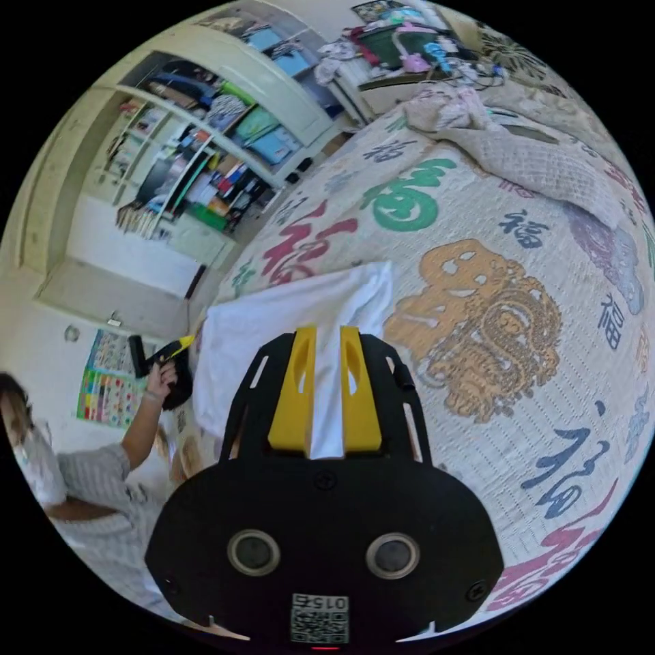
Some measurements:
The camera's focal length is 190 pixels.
<question>How much greater is the camera distance to the spot at (278, 267) than to the spot at (364, 228)?</question>
<answer>10.8 cm</answer>
<question>Checking: how far is the spot at (198, 193) from my camera right now?</question>
<answer>136.9 cm</answer>
<question>which is nearer, the spot at (207, 396) or the spot at (302, 312)</question>
<answer>the spot at (302, 312)</answer>
<question>depth check: the spot at (205, 216) beyond the spot at (480, 287)? True or false?</question>
<answer>true</answer>
<question>Calculate the distance from the spot at (480, 287) to the spot at (205, 216).</question>
<answer>223.5 cm</answer>
